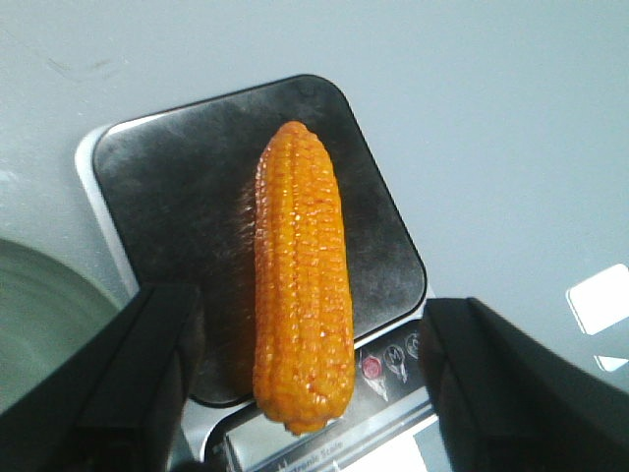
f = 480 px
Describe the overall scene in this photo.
An orange-yellow ear of corn lies on the black platform of what looks like a kitchen scale, on a pale grey-blue surface. Part of a round green dish shows at the left edge. Two dark, blurry gripper fingers reach in from the bottom.
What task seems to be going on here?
Weighing an ear of corn
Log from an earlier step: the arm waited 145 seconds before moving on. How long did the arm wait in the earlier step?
145 seconds
Set the gripper width for the corn near (x=302, y=270): how wide is it (mm)? No need to be exact. Answer in a sentence.
For the corn near (x=302, y=270), the width is 39 mm.
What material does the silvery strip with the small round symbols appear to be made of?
It looks like smooth metal or metal-look plastic.
How long is the corn near (x=302, y=270) physically (mm)? No need to be exact. Answer in a sentence.
The physical length of the corn near (x=302, y=270) comes to roughly 133 mm.
